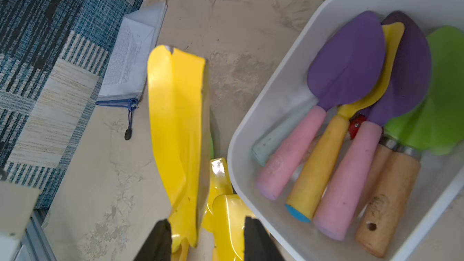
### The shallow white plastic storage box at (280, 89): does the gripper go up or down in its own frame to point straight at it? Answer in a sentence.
In gripper coordinates, pointing straight at the shallow white plastic storage box at (280, 89) requires the gripper to move down.

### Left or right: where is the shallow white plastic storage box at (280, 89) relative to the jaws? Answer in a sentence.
Relative to the end effector, the shallow white plastic storage box falls on the right.

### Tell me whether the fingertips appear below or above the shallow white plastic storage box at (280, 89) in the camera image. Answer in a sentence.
In the camera image, the fingertips are below the shallow white plastic storage box at (280, 89).

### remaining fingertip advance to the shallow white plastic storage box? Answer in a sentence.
Only counting the approach direction, the shallow white plastic storage box is forward of the fingertip plane by 19.0 cm.

